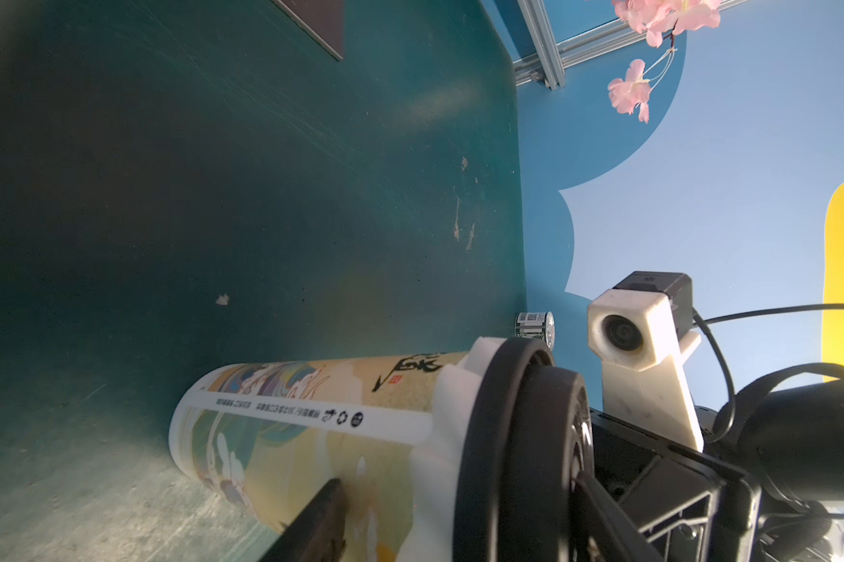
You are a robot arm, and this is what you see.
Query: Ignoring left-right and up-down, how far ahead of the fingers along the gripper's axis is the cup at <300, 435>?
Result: The cup at <300, 435> is 1.0 centimeters ahead.
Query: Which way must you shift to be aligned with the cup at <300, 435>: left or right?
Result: The answer is left.
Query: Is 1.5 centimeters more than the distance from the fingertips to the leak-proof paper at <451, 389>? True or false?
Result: False
